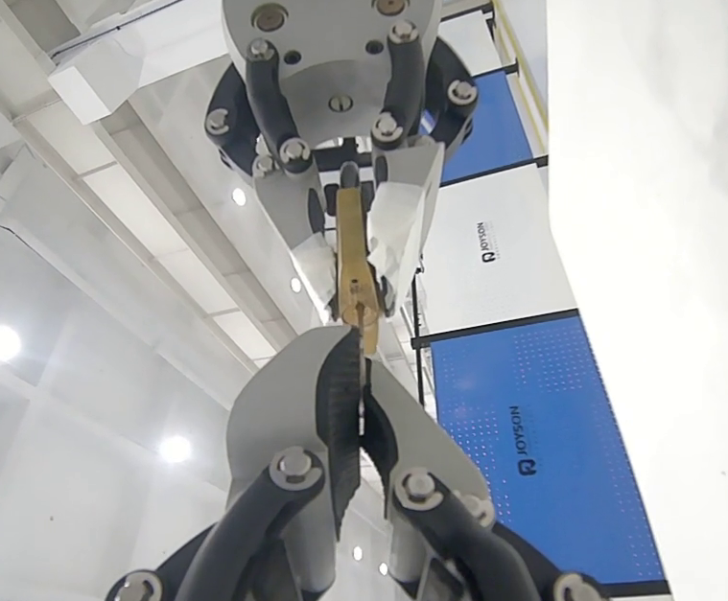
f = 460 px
How far back from the lens is the point at (347, 297)? Answer: 0.14 m.
What distance is there between the lock near (352, 239) and the point at (157, 188)? Answer: 5.09 m.
How much distance separates the camera from the lock near (352, 239)? Answer: 0.15 m.
